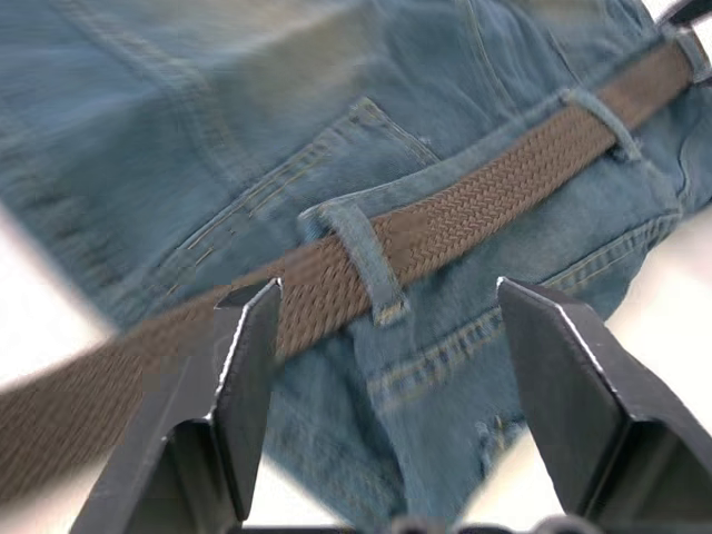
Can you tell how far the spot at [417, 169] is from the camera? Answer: It's roughly 8.3 in from the lens.
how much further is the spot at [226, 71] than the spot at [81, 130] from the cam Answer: Depth difference is 1.4 in.
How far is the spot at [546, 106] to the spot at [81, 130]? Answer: Looks like 9.4 in.
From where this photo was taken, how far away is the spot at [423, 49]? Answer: 9.9 in or so.
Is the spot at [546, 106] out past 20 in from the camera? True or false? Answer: False.
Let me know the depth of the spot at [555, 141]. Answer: 9.3 in.
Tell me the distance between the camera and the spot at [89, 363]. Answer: I'd say 5.3 in.
